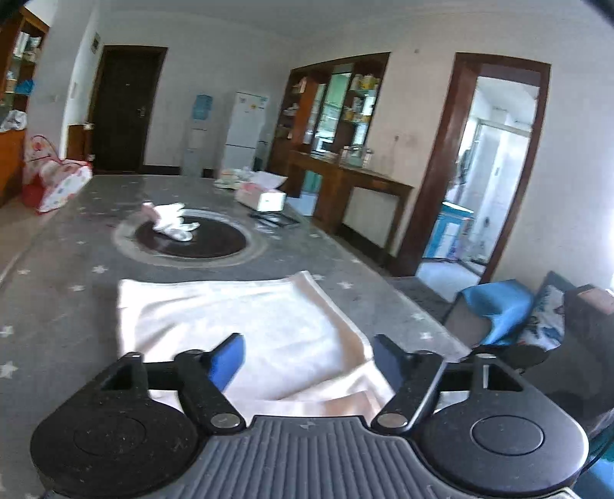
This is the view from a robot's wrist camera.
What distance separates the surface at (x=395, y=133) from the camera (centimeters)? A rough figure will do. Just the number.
232

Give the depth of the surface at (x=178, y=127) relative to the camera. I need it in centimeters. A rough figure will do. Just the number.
362

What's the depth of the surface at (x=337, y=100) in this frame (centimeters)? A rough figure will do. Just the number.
371

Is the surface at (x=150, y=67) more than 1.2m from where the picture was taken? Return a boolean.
true

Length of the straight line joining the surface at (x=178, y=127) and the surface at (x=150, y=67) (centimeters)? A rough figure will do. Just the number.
115

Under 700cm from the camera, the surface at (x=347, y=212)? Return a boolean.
true

